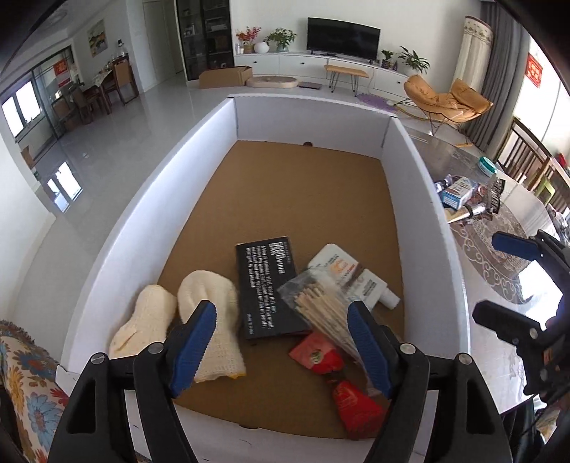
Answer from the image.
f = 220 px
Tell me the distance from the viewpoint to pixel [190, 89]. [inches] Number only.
91.4
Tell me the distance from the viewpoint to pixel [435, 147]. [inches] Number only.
17.6
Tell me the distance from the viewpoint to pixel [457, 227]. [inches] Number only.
11.6
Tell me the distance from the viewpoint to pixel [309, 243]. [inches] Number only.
10.8
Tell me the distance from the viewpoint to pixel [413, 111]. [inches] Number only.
65.7
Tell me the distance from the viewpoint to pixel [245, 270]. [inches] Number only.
8.5
